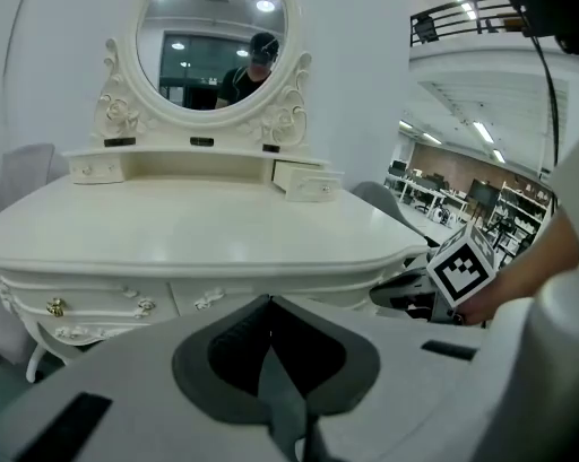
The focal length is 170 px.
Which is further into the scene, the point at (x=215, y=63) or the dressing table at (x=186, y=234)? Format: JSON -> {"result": "point at (x=215, y=63)"}
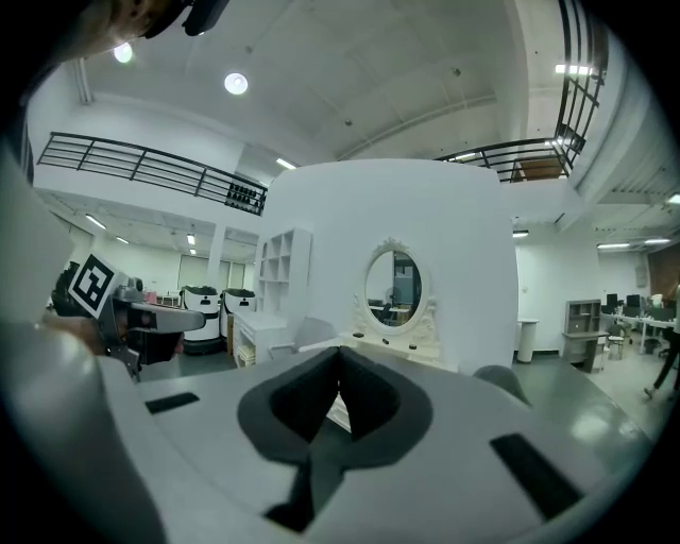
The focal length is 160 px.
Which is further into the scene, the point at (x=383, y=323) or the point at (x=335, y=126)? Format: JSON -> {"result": "point at (x=335, y=126)"}
